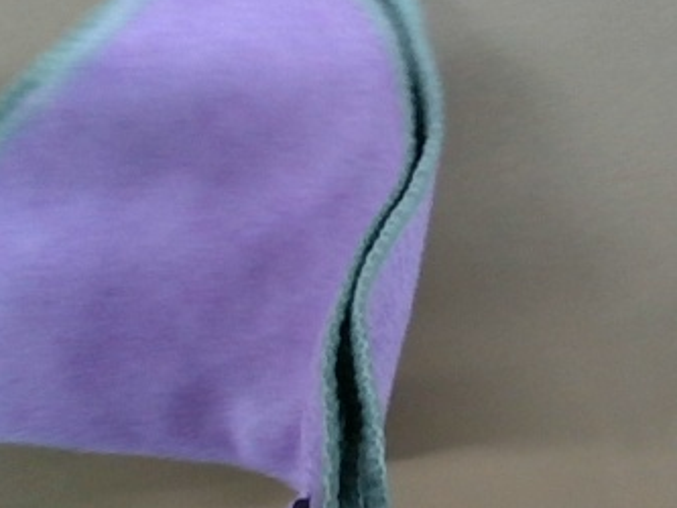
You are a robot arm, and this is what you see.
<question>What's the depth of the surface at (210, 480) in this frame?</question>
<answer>about 24.1 centimetres</answer>
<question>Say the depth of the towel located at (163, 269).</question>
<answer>about 21.2 centimetres</answer>
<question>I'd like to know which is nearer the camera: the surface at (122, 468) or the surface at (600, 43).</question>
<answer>the surface at (600, 43)</answer>
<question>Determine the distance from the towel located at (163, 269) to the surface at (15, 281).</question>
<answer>about 4.0 centimetres</answer>
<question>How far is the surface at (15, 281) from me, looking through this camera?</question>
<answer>about 21.5 centimetres</answer>
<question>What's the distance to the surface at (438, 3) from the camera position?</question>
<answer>about 19.5 centimetres</answer>
